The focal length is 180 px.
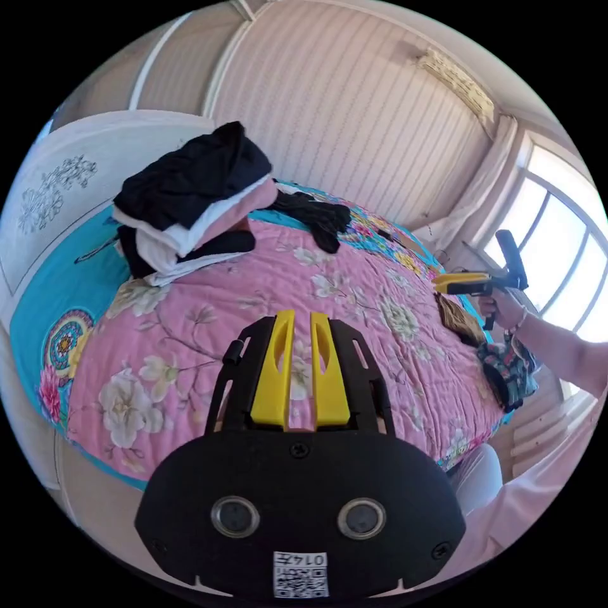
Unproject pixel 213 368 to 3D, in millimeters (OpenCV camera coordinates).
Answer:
(-159, 98, 269)

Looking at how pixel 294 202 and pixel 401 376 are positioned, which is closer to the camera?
pixel 401 376

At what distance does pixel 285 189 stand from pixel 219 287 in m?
1.027

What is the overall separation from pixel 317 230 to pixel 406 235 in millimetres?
1326

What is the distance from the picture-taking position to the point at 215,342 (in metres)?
0.298

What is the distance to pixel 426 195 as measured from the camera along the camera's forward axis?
4.982 ft

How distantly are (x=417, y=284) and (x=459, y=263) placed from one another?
156.4cm

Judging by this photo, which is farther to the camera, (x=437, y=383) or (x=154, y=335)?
(x=437, y=383)

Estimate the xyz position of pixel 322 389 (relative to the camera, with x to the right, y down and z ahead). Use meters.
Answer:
(0.006, 0.033, 0.071)

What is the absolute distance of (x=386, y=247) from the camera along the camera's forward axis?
1.011m

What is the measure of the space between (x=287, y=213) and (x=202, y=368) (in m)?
0.833

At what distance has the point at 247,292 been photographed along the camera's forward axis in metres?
0.404

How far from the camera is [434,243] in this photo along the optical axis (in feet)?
5.657

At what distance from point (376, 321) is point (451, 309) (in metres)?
0.561

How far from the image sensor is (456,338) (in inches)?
24.79

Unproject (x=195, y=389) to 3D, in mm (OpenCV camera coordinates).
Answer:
(-177, 125, 235)

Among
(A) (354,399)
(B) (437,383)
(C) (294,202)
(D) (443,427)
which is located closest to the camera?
(A) (354,399)

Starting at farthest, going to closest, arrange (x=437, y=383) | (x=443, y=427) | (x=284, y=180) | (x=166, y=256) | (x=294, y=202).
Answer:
(x=284, y=180) → (x=294, y=202) → (x=437, y=383) → (x=443, y=427) → (x=166, y=256)

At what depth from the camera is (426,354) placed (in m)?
0.487

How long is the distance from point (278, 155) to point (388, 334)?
1809 mm

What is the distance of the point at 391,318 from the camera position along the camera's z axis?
54.9 centimetres

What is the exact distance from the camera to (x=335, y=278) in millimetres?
581
